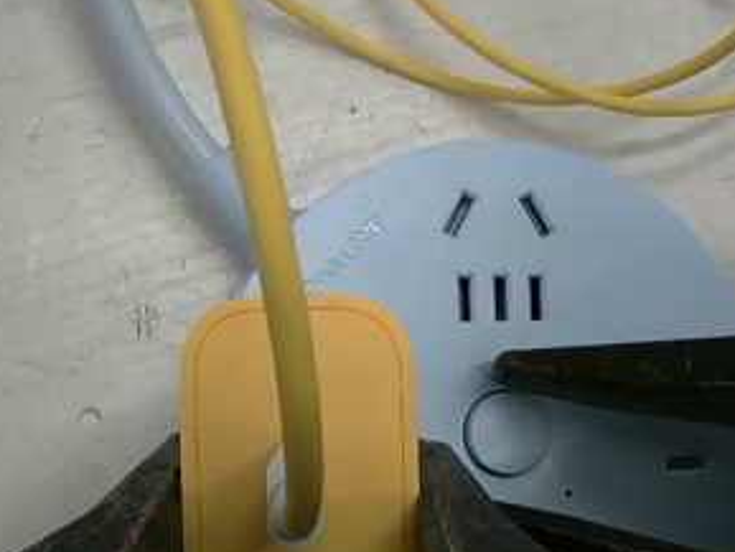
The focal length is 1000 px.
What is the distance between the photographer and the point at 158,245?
0.186 metres

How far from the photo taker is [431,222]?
173 mm

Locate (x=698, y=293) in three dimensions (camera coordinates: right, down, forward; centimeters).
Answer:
(5.9, 0.3, 17.9)

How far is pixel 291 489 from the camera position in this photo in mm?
111

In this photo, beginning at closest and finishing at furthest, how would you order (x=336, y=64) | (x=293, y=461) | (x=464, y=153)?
1. (x=293, y=461)
2. (x=464, y=153)
3. (x=336, y=64)

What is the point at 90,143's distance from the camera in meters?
0.186

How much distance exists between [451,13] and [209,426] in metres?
0.114

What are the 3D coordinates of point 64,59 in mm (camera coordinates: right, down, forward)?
(-56, -40, 187)

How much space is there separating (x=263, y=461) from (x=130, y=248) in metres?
0.079

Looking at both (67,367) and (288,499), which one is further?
(67,367)

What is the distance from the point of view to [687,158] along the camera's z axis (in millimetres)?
212

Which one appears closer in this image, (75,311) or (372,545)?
(372,545)

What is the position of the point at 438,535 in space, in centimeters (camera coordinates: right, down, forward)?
(0.7, 2.7, 10.3)

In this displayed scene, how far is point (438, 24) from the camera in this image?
0.668ft

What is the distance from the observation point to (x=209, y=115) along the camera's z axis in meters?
0.192

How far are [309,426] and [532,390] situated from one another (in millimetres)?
66

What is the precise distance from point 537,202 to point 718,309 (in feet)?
0.125

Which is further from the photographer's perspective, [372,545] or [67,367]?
[67,367]

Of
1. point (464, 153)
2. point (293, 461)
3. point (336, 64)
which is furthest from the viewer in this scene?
point (336, 64)

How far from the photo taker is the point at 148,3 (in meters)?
0.191

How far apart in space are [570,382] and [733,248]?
0.075 meters

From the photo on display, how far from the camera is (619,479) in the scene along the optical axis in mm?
174
